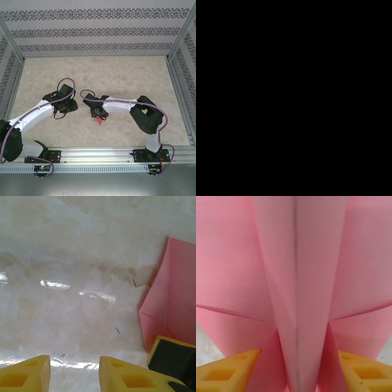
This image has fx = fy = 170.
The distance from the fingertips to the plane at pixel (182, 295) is 172 mm.
